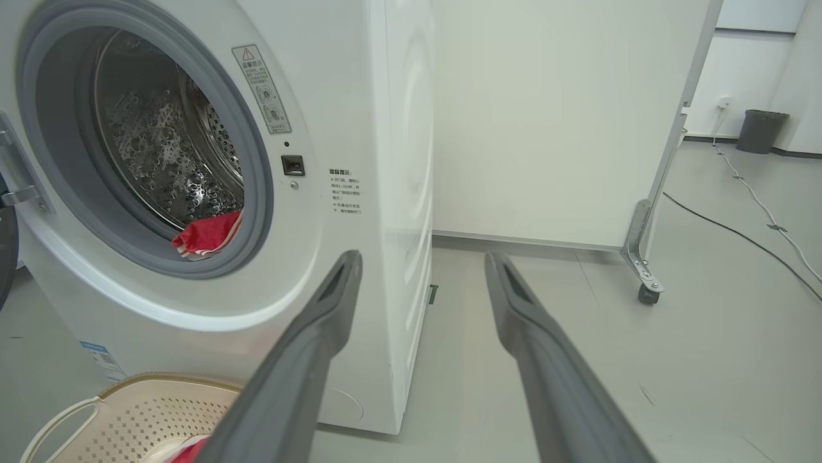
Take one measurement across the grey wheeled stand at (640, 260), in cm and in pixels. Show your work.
Actual size ≈ 25.1 cm
Endpoints: (634, 213), (646, 303)
Size in pixels = √((646 - 634)² + (303 - 213)²) = 91 px
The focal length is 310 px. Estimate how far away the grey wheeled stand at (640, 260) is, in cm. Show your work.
Depth = focal length × actual size / size in pixels = 310 × 25.1 / 91 = 85.5 cm
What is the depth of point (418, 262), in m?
0.559
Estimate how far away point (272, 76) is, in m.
0.276
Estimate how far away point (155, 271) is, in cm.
42.3
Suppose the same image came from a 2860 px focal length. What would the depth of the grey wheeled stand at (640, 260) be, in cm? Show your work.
Depth = focal length × actual size / size in pixels = 2860 × 25.1 / 91 = 788.9 cm
